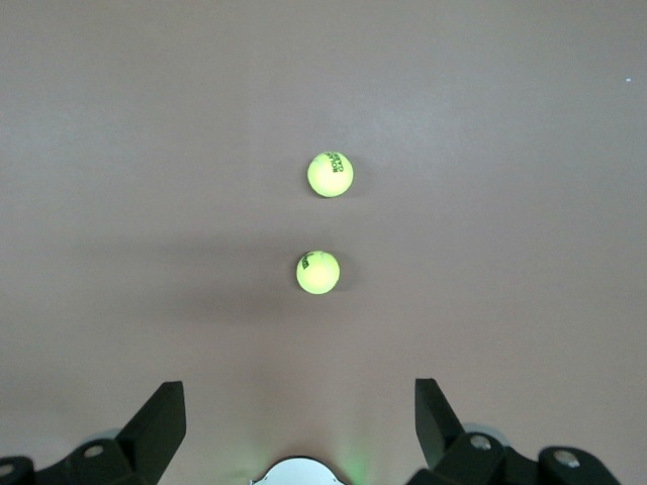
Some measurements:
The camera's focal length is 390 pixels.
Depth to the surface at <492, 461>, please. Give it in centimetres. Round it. 10 centimeters
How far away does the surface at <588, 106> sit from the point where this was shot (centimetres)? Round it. 60 centimeters
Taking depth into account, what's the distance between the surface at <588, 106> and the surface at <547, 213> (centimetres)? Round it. 17 centimeters
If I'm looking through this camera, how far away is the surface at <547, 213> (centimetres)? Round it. 63 centimeters
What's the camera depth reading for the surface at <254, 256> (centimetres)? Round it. 65 centimeters
